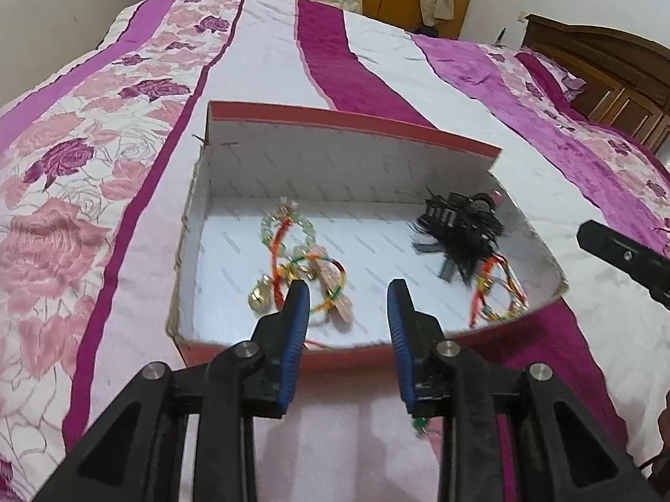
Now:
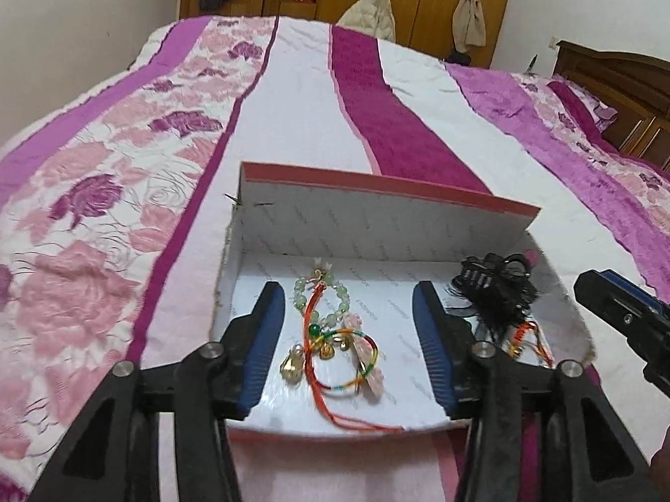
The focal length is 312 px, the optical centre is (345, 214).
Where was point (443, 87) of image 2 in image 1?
[409, 55]
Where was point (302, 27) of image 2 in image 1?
[268, 0]
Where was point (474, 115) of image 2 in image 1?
[440, 81]
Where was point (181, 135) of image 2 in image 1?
[151, 99]
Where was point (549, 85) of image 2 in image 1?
[516, 56]
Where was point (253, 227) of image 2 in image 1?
[221, 169]
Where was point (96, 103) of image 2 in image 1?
[66, 80]
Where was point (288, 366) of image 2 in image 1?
[257, 295]
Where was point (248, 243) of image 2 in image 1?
[216, 187]
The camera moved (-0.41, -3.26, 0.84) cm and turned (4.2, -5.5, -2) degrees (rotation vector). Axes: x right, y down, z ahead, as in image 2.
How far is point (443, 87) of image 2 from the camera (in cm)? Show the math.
In image 1: (409, 55)
Lens distortion: too large to triangulate
Depth by eye ≈ 96.4 cm
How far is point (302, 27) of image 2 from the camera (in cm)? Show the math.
In image 1: (268, 0)
Lens distortion: too large to triangulate
Depth by eye ≈ 97.6 cm
